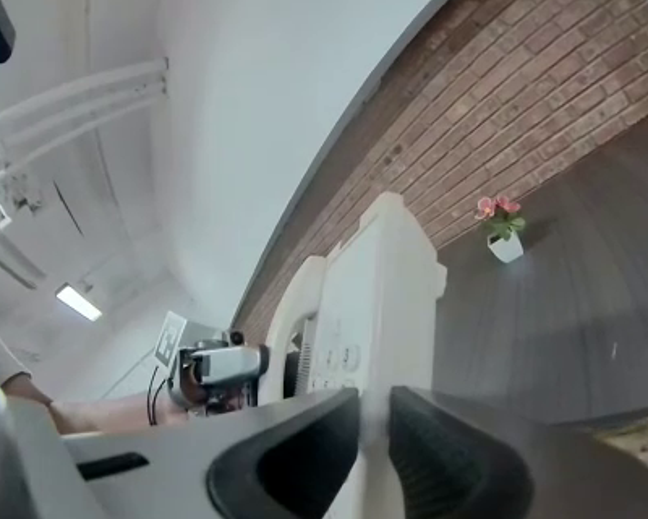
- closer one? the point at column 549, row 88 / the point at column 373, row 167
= point at column 549, row 88
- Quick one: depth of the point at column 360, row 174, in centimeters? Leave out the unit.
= 109.1
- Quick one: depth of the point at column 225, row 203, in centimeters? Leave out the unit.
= 172.3
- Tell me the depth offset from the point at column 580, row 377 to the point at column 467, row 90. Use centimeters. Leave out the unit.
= 46.7
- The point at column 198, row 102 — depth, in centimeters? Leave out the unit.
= 132.8
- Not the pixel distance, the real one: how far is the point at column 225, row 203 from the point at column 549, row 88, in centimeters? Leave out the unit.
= 185.5
